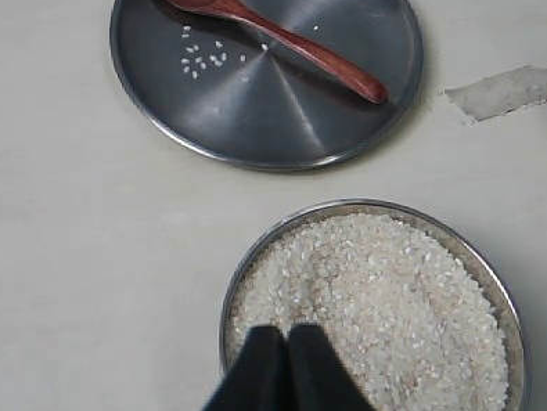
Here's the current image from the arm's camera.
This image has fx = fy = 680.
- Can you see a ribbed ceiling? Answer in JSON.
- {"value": false}
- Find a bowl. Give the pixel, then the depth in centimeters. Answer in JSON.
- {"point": [511, 325], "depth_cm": 31.7}
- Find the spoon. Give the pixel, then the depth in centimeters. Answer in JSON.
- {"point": [267, 26], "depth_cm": 43.9}
